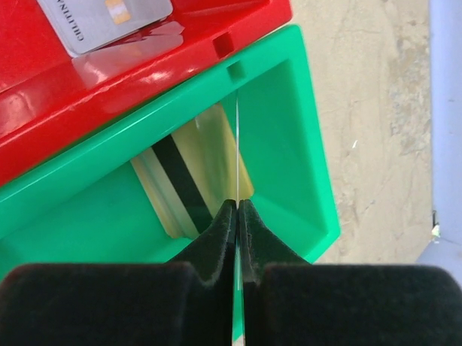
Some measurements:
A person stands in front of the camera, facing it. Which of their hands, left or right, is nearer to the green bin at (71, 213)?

Right.

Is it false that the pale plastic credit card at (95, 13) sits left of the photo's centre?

No.

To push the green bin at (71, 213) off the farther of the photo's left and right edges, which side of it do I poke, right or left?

Left.

